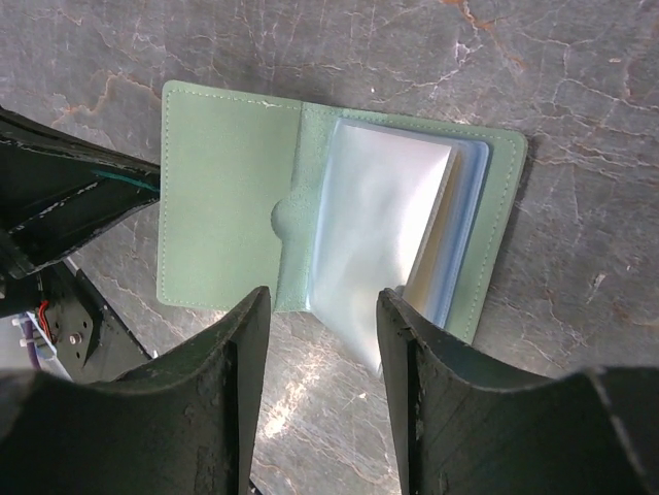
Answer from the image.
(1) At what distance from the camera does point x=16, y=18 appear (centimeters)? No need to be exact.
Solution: It's 33 centimeters away.
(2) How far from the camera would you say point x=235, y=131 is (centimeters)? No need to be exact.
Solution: I'd estimate 18 centimeters.
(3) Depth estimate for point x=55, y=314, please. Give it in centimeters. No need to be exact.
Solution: Point x=55, y=314 sits about 37 centimeters away.
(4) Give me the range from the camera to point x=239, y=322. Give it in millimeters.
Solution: 107 millimeters or so.
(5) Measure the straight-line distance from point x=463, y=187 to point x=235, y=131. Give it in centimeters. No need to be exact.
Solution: Looks like 10 centimeters.
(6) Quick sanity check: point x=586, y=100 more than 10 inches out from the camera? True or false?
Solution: False.
